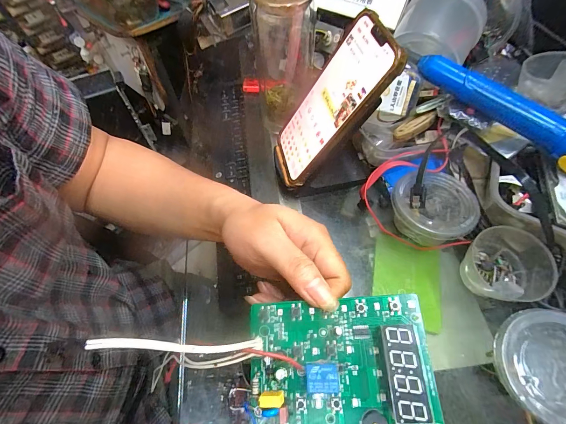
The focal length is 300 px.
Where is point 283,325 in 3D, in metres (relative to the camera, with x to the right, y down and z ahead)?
(0.000, 0.077, 0.203)

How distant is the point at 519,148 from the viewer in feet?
0.938

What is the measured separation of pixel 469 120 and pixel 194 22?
470mm

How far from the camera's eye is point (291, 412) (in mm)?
184

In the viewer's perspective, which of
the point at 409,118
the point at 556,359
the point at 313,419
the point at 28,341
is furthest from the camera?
the point at 409,118

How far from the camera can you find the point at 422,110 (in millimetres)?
320

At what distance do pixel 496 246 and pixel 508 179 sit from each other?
0.218 ft

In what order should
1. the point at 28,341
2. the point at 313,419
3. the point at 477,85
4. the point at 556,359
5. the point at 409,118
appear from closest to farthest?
the point at 313,419, the point at 556,359, the point at 28,341, the point at 477,85, the point at 409,118

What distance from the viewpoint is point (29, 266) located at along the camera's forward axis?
247 mm

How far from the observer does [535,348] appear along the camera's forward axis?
221 millimetres

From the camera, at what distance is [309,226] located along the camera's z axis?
231 mm

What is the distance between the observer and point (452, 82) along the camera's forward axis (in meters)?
0.291

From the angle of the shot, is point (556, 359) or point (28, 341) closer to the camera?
point (556, 359)

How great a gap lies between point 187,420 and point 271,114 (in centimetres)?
37.6

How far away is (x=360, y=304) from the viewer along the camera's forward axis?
0.198 metres

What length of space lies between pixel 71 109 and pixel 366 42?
286 mm

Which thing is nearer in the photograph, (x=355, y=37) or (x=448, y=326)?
(x=355, y=37)

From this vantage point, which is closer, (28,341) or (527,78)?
(28,341)

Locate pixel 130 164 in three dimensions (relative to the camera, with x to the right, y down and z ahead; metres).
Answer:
(-0.173, -0.054, 0.342)

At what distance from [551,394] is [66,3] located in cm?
92.3

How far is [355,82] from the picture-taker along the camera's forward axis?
256 mm

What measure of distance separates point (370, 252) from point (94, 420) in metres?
0.339

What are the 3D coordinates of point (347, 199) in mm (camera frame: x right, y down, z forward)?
(76, -14, 346)
